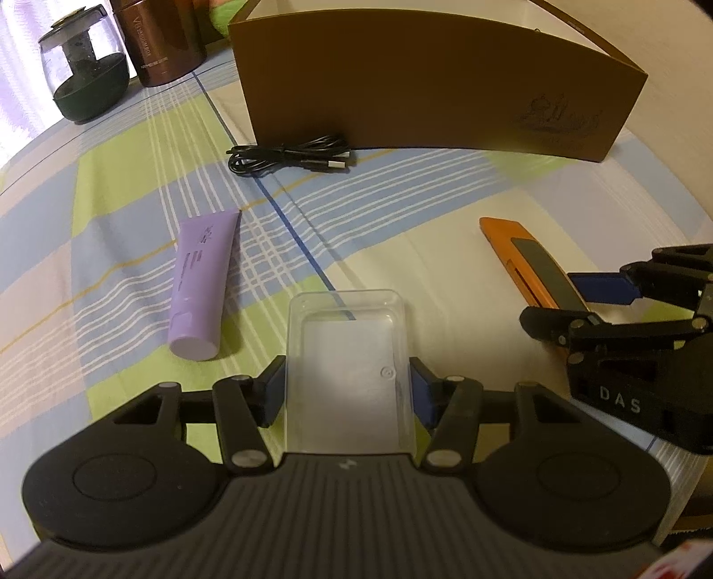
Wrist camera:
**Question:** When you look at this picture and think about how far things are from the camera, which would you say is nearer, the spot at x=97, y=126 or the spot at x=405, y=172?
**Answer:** The spot at x=405, y=172 is closer to the camera.

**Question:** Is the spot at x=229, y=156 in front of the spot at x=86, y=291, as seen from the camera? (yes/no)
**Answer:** no

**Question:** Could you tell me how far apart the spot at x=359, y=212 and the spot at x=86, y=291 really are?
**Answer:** 21.1 cm or so.

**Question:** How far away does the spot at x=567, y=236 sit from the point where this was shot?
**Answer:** Approximately 20.9 cm.

